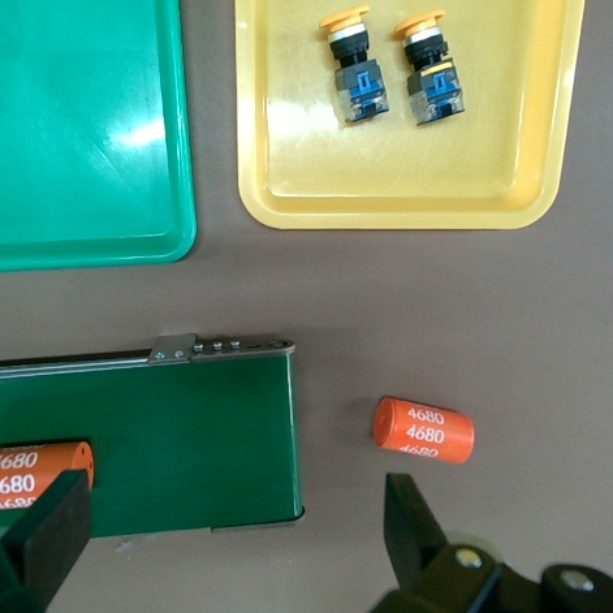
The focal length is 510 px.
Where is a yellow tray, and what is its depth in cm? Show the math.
Location: (482, 169)
Edge pixels: (238, 108), (569, 108)
Apparent size = 569 - 238 = 331 px
Actual size: about 26.5 cm
Distance from the camera = focal length * actual size / apparent size = 510 * 26.5 / 331 = 40.8 cm
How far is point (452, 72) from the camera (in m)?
0.382
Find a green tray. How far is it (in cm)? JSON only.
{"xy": [21, 121], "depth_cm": 40.6}
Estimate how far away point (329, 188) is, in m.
0.432
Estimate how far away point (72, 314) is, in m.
0.448
